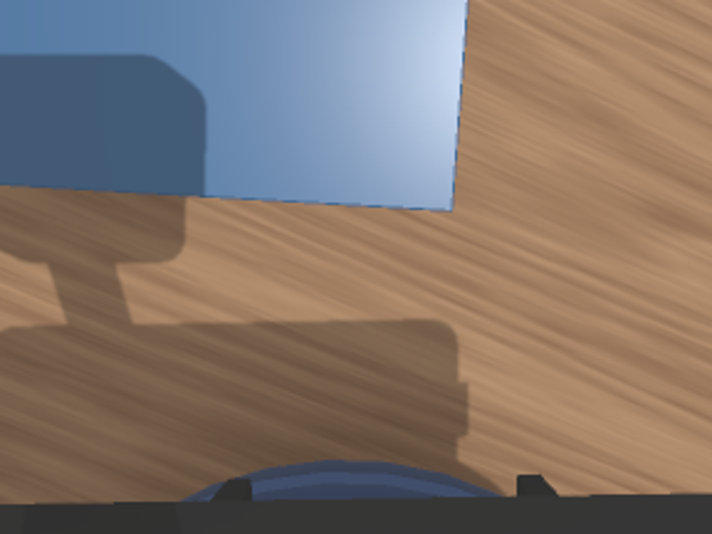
- the block at x=186, y=72 depth from viewpoint: 0.230 m.
- camera-nearest of the point at x=349, y=490 and the point at x=149, y=176: The point at x=149, y=176.
- the point at x=127, y=228 vs the point at x=421, y=483 closest: The point at x=421, y=483.
- the point at x=448, y=107 z-depth: 0.231 m.
- depth of the point at x=673, y=391: 0.316 m.
- the point at x=399, y=490 observed depth: 0.294 m.
